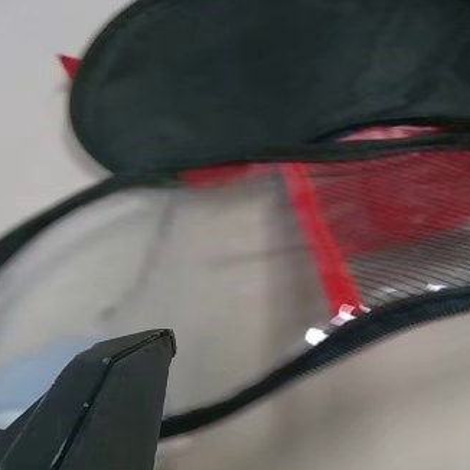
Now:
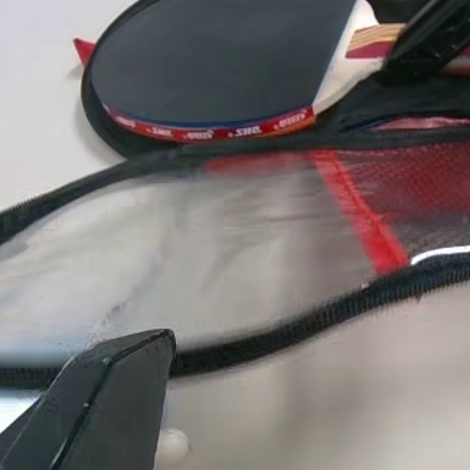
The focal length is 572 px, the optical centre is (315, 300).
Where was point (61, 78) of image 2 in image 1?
[48, 93]
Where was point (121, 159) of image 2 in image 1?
[107, 172]
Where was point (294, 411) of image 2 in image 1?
[286, 410]
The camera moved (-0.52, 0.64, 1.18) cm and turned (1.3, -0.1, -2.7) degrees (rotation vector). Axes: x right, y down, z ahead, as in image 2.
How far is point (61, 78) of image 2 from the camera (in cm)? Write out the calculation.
Match in image 1: (48, 93)
Lens distortion: small
Corrected for the turn = (48, 93) rotated by (-1.3, 0.1, 2.7) degrees = (61, 96)
Disparity in y = 96 - 78 = 18 px
Pixels from centre = 96 - 300 = -204 px
Depth = (focal length * move down - pixels from centre * move ahead) / disparity = (572 * 0.64 - (-204) * 1.18) / 18 = (366.08 - (-240.72)) / 18 = 606.8 / 18 = 33.7 cm
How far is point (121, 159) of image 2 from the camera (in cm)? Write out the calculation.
Match in image 1: (107, 172)
Lens distortion: small
Corrected for the turn = (107, 172) rotated by (-1.3, 0.1, 2.7) degrees = (115, 176)
Disparity in y = 176 - 159 = 17 px
Pixels from centre = 176 - 300 = -124 px
Depth = (focal length * move down - pixels from centre * move ahead) / disparity = (572 * 0.64 - (-124) * 1.18) / 17 = (366.08 - (-146.32)) / 17 = 512.4 / 17 = 30.1 cm
